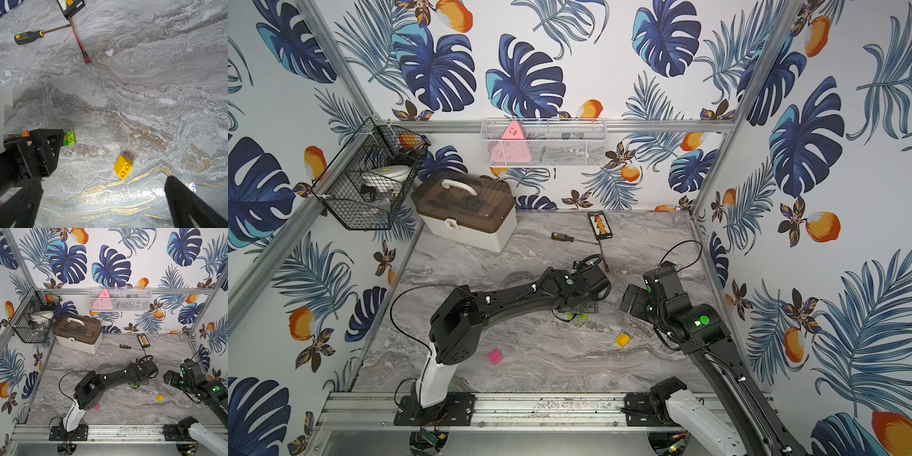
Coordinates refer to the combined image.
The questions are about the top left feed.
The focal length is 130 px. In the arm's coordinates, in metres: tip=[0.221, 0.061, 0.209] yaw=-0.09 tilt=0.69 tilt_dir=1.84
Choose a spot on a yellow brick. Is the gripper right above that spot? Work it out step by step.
Yellow brick: at (123, 167)
Where the gripper would land: (131, 152)
Gap right in the image ≈ -0.014 m
Gap up in the image ≈ -0.025 m
Image right, in the arm's axes = (cos(yaw), sin(yaw)) = (cos(-0.09), sin(-0.09)) = (0.996, -0.090)
Image up, in the arm's axes = (-sin(yaw), cos(yaw)) = (0.090, 0.996)
Move = gap right * image right + gap up * image up = -0.014 * (0.996, -0.090) + (-0.025) * (0.090, 0.996) = (-0.016, -0.024) m
Goal = tip + move = (0.221, 0.061) + (-0.016, -0.024) = (0.205, 0.037) m
Length of the move = sqrt((-0.016)^2 + (-0.024)^2) = 0.029 m
Lined up (within 0.02 m)? 0.029 >= 0.02, so no
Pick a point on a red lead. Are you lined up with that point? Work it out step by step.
Red lead: at (78, 39)
Where the gripper would land: (131, 152)
Gap right in the image ≈ -0.139 m
Gap up in the image ≈ 0.287 m
Image right, in the arm's axes = (cos(yaw), sin(yaw)) = (cos(-0.09), sin(-0.09)) = (0.996, -0.090)
Image up, in the arm's axes = (-sin(yaw), cos(yaw)) = (0.090, 0.996)
Move = gap right * image right + gap up * image up = -0.139 * (0.996, -0.090) + 0.287 * (0.090, 0.996) = (-0.113, 0.298) m
Goal = tip + move = (0.221, 0.061) + (-0.113, 0.298) = (0.108, 0.359) m
Length of the move = sqrt((-0.113)^2 + 0.298^2) = 0.319 m
Lined up (within 0.02 m)? 0.319 >= 0.02, so no
